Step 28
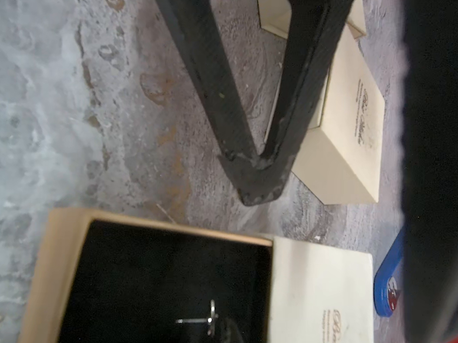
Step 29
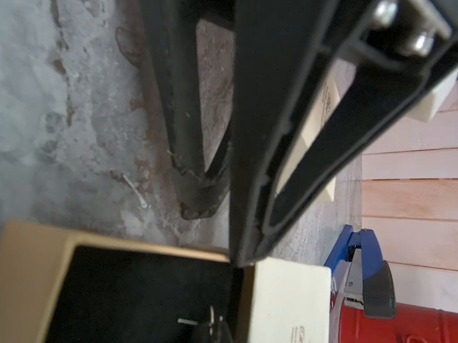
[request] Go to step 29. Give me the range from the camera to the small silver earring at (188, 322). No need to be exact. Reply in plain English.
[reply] The distance between the lens and the small silver earring at (188, 322) is 9 centimetres.
